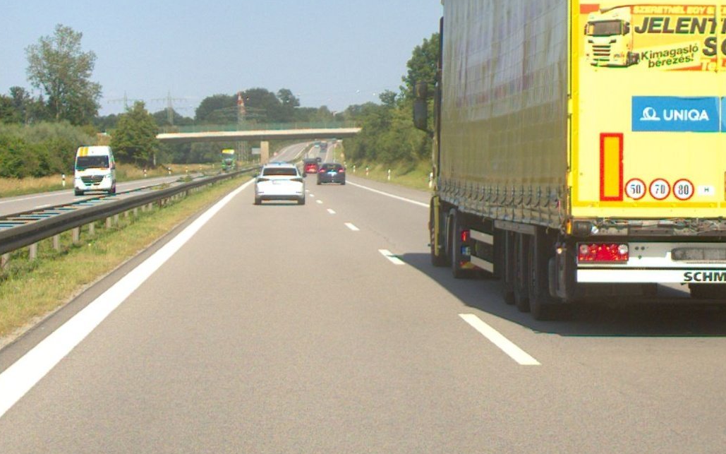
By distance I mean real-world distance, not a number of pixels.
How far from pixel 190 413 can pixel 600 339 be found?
6889mm

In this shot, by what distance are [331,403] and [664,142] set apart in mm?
4790

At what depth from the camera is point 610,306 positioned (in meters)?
19.4

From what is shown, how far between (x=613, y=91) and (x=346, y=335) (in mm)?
3569

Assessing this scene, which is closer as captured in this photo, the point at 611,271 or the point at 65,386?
the point at 65,386

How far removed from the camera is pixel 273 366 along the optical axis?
705 inches

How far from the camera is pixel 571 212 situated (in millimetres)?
21341

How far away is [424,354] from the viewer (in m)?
19.1

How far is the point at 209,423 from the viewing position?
46.1 ft

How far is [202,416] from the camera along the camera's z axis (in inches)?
574

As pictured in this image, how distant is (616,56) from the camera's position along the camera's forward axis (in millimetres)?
18959

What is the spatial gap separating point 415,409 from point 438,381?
69.3 inches

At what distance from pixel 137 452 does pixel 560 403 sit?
3.62 meters

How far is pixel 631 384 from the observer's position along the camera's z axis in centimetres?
1657

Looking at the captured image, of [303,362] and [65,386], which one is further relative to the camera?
[303,362]

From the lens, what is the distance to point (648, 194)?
18.9 meters

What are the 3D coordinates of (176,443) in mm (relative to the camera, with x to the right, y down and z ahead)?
(-1006, 1156, 13012)

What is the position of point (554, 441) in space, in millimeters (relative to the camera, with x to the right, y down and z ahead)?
(1048, 1168, 13304)

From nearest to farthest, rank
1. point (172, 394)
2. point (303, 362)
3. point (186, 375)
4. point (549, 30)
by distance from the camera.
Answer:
1. point (172, 394)
2. point (186, 375)
3. point (303, 362)
4. point (549, 30)

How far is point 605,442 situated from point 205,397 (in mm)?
3368

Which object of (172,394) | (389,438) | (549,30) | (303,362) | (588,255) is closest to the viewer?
(389,438)

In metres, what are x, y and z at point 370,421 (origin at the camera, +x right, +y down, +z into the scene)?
(0.04, 1.13, 14.17)

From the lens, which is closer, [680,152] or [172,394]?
[172,394]
